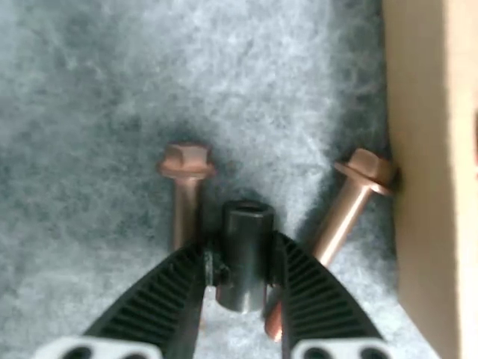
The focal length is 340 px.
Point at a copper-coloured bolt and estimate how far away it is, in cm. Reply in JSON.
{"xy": [187, 164], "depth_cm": 10.2}
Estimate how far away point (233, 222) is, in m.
0.103
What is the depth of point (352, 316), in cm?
8.4
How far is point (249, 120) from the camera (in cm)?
10.8
